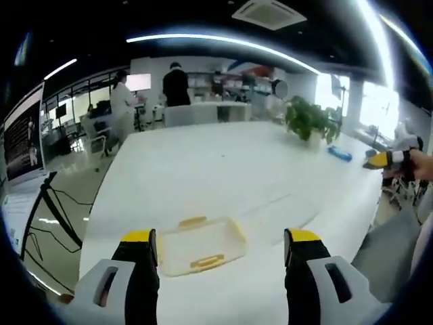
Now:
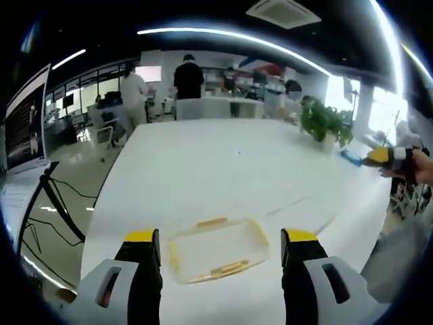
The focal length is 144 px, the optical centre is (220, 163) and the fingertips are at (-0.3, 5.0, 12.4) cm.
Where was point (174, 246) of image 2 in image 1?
[160, 243]
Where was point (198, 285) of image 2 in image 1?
[181, 278]
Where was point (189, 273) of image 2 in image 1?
[173, 267]
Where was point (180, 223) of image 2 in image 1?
[166, 223]
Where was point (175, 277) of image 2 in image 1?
[160, 271]
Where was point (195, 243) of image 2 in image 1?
[178, 240]
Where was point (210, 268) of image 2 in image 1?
[189, 262]
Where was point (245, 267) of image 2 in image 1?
[223, 262]
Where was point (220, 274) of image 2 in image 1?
[199, 267]
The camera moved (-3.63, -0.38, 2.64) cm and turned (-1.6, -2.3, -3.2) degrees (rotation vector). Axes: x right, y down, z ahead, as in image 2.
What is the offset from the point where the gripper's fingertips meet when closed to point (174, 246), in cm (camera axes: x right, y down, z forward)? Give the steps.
In image 1: (160, 243)
Lens distortion: too large to triangulate
Depth by eye ≈ 22.6 cm
Right of the camera ≈ -8.6 cm
Down from the camera ≈ 15.3 cm
From the fingertips = (right, down, depth) − fingertips = (-8.6, 15.3, 22.6) − (-0.3, 5.0, 12.4) = (-8.3, 10.3, 10.2) cm
Between the fingers? no
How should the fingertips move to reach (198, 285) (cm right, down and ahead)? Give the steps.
In image 1: (181, 278)
Lens distortion: too large to triangulate
Depth by eye ≈ 16.5 cm
Right of the camera ≈ -3.5 cm
Down from the camera ≈ 19.3 cm
From the fingertips = (right, down, depth) − fingertips = (-3.5, 19.3, 16.5) − (-0.3, 5.0, 12.4) = (-3.2, 14.3, 4.1) cm
Between the fingers? no
